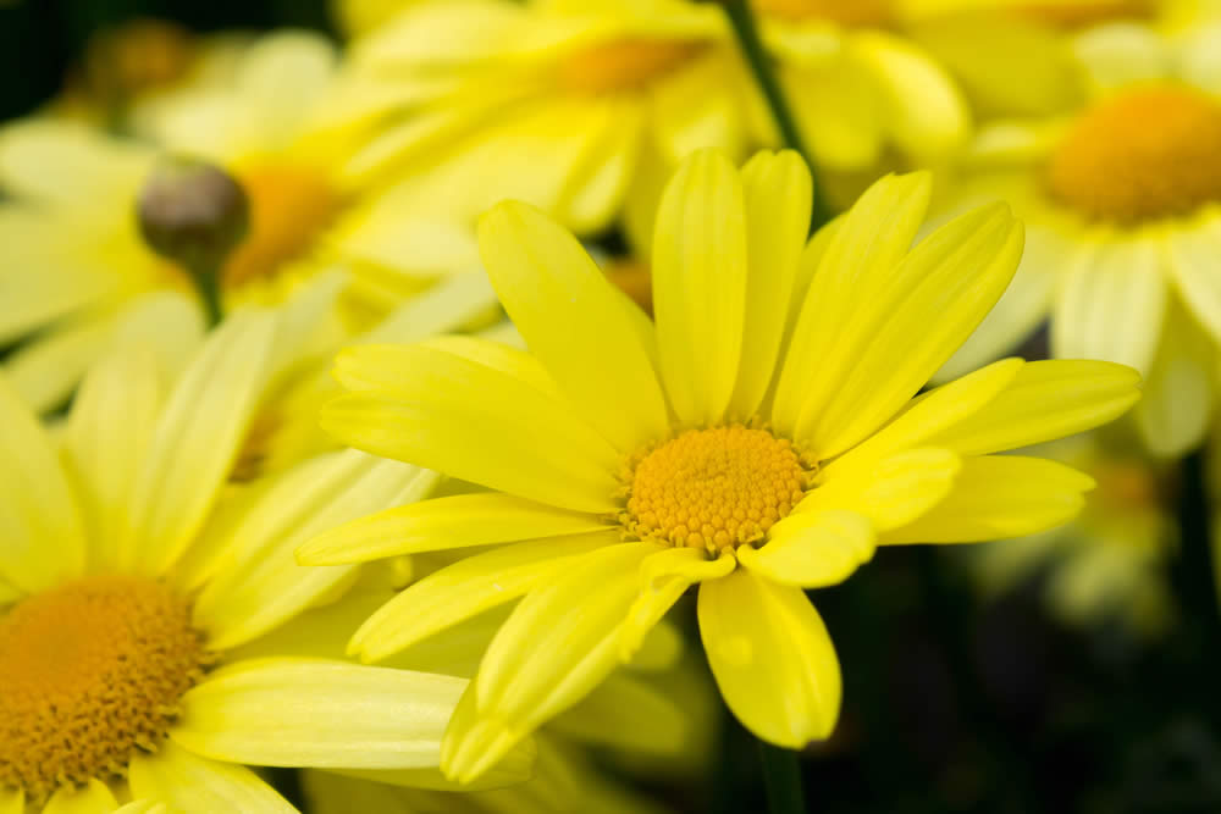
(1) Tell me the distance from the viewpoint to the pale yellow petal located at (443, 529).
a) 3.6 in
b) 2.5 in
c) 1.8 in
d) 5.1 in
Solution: d)
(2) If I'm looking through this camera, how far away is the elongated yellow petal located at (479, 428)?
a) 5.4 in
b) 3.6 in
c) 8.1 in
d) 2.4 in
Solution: a)
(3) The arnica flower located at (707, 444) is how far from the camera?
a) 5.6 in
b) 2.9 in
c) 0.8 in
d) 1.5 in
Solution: a)
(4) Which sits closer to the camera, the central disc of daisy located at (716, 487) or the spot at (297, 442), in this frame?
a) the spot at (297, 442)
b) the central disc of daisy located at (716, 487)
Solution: b)
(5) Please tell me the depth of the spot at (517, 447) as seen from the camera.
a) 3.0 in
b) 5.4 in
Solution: b)
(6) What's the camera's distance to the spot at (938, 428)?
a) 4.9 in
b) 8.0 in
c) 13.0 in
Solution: a)
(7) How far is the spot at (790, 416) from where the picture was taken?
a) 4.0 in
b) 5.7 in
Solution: b)
